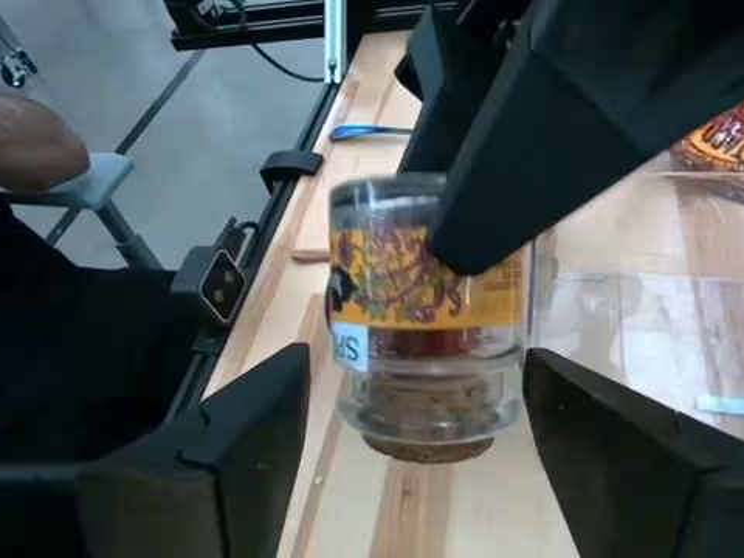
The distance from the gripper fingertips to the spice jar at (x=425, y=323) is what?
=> 2.3 cm
